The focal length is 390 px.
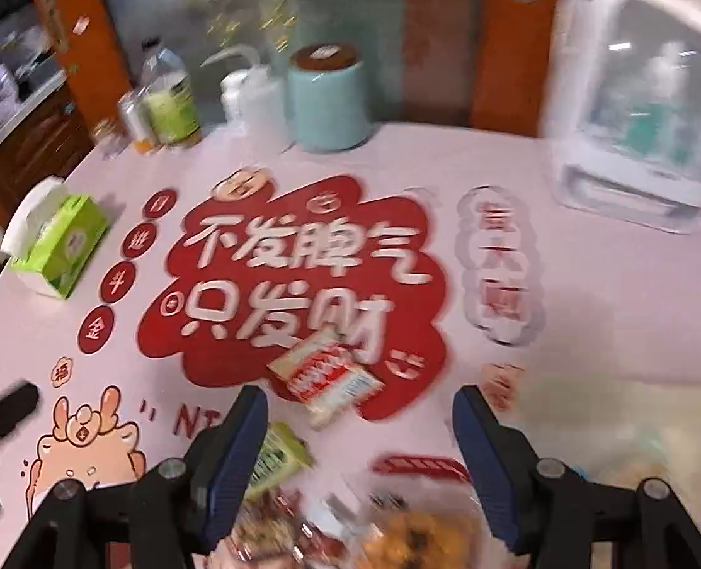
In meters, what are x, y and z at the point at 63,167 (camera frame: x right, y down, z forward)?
(-1.166, -0.478, 1.189)

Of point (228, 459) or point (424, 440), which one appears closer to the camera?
point (228, 459)

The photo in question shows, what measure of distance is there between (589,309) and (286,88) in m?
0.464

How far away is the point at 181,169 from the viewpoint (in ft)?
1.746

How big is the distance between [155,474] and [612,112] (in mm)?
484

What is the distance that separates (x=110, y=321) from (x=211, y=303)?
13.2 cm

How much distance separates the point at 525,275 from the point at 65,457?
1.724 ft

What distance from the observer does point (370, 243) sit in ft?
1.370

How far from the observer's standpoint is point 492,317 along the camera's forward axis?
0.355 meters

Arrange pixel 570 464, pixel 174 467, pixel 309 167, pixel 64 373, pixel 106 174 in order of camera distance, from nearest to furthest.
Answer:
pixel 174 467, pixel 570 464, pixel 64 373, pixel 309 167, pixel 106 174

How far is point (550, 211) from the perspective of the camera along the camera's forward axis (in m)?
0.433

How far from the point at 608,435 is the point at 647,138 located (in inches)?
13.45

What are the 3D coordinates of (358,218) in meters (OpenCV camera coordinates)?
(0.009, -0.076, 0.441)

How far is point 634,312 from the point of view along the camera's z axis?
342 mm

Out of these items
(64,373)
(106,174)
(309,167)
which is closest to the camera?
(64,373)

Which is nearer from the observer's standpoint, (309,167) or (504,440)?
(504,440)

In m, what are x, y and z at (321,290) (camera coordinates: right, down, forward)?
(-0.029, 0.006, 0.386)

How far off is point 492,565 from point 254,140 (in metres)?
0.573

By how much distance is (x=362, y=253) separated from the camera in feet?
1.346

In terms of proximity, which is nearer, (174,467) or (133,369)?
(174,467)

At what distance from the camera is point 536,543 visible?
0.180 ft

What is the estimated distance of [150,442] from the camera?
301 mm

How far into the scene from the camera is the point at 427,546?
8.16 inches
